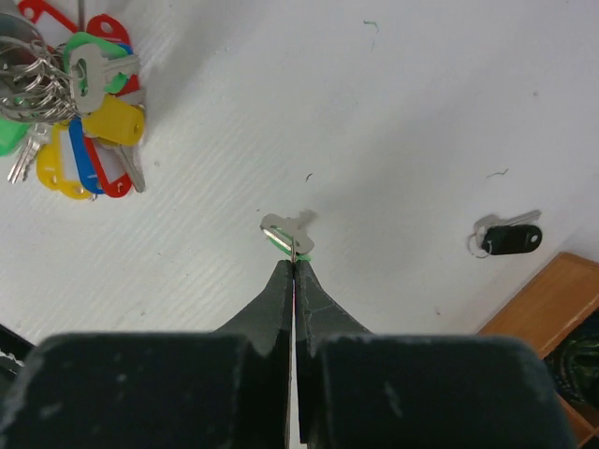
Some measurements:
**How far from the camera would you say pixel (23, 274) is (cm)? Just the number.**
23

**Along the viewing direction, how far away is pixel (489, 247) (cm)? Just the number.**
27

**Pixel (122, 52) vs pixel (489, 182): is the first one farther from the camera? True or false?**
False.

**Looking at this photo, what's the depth of pixel (72, 210) (cm)? Just the number.**
23

**How far is pixel (23, 274) to pixel (72, 210) (cm)? Just the number.**
5

